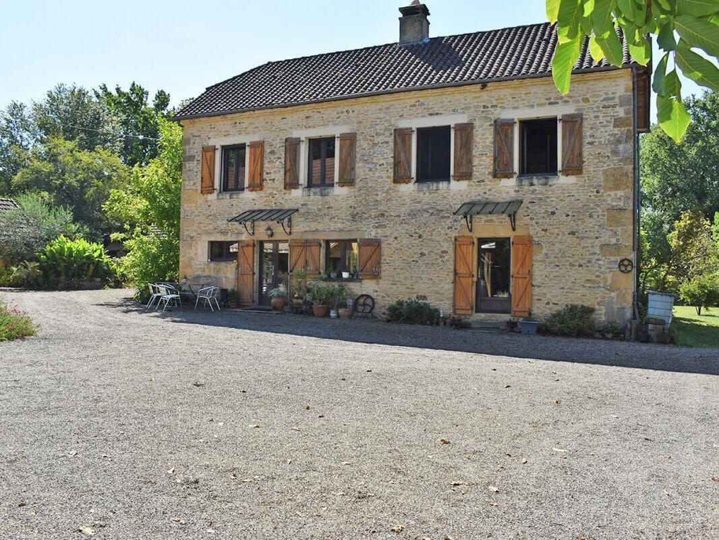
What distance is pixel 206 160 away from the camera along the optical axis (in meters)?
16.1

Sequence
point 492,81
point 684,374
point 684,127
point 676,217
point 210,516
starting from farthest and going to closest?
1. point 676,217
2. point 492,81
3. point 684,374
4. point 210,516
5. point 684,127

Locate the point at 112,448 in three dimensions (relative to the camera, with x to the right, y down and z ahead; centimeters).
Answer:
(-174, 126, 405)

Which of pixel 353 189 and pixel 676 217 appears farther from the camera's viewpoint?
pixel 676 217

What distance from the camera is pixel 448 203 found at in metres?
13.3

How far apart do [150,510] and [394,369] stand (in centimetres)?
464

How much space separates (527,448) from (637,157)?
35.1 ft

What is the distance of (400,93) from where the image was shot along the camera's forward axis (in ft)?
45.3

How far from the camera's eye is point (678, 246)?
1523cm

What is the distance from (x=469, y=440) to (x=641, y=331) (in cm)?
859

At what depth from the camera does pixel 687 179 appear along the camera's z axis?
30828 mm

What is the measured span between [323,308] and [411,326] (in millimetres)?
2409

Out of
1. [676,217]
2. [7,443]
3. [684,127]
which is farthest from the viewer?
[676,217]

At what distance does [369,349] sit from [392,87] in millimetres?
7331

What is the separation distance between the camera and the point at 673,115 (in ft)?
5.37

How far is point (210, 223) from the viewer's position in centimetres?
1606

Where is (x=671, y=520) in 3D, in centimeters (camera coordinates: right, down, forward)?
(167, 134, 308)

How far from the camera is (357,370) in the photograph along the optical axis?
7.28 meters

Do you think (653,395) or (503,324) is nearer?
(653,395)

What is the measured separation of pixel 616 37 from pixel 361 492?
2.78 m

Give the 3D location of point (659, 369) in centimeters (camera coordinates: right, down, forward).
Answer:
(427, 142, 816)

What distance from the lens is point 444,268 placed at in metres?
13.3

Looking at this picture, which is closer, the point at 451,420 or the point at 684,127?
the point at 684,127
